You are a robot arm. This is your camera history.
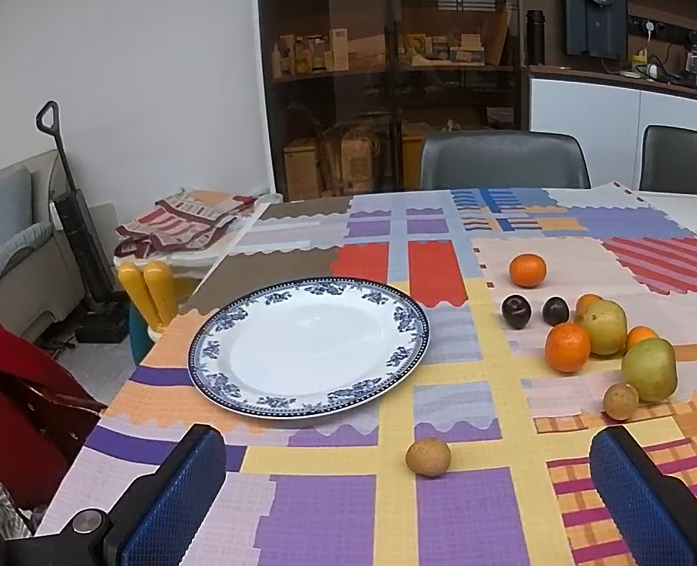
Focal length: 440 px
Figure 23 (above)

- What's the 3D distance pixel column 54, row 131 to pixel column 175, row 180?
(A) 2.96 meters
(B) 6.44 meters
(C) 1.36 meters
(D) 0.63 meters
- (D) 0.63 meters
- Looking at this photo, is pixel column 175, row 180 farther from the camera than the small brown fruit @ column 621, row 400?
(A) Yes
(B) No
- (A) Yes
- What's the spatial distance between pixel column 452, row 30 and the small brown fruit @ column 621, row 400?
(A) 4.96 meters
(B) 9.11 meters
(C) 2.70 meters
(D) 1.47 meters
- (D) 1.47 meters
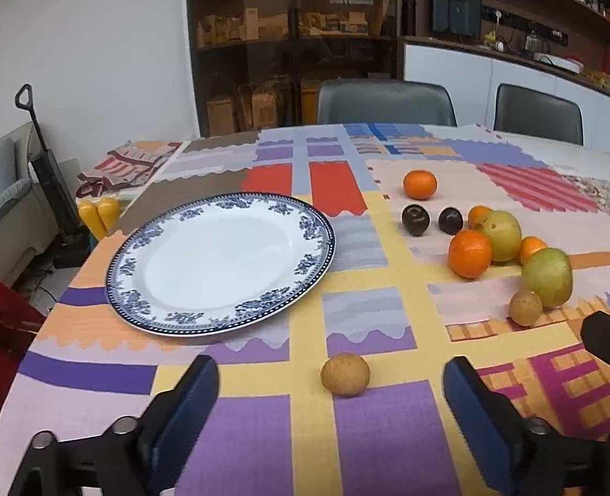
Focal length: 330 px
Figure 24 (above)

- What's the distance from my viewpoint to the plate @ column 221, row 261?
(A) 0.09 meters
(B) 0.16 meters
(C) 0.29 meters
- (C) 0.29 meters
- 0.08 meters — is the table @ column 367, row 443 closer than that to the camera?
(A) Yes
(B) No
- (B) No
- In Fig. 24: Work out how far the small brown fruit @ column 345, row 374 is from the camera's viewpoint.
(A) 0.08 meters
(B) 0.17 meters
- (B) 0.17 meters
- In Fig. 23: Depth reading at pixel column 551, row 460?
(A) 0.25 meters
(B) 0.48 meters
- (A) 0.25 meters
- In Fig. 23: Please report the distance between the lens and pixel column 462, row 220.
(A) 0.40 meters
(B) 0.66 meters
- (B) 0.66 meters
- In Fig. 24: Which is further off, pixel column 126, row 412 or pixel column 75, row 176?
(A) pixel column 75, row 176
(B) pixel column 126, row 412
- (A) pixel column 75, row 176
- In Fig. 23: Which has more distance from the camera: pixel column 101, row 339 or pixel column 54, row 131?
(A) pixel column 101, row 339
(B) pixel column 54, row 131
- (A) pixel column 101, row 339
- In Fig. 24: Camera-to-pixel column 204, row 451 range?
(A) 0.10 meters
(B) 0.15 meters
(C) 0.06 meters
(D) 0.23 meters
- (B) 0.15 meters
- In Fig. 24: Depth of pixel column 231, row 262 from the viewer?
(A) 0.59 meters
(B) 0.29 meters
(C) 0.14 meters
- (B) 0.29 meters
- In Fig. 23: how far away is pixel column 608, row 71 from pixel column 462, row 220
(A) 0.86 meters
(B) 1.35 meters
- (B) 1.35 meters
